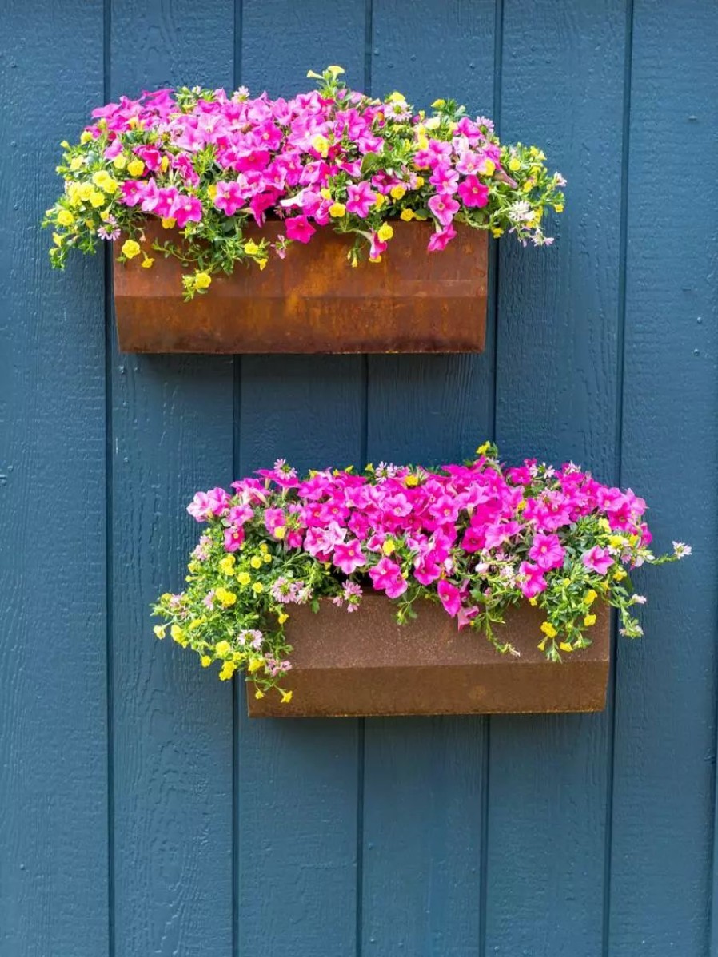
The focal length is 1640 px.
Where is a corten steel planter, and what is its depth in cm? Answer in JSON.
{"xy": [312, 299], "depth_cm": 250.7}
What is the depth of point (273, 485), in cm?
265.5
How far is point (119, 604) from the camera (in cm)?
272.5
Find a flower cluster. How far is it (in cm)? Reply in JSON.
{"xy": [407, 554], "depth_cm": 248.3}
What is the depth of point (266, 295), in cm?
250.3
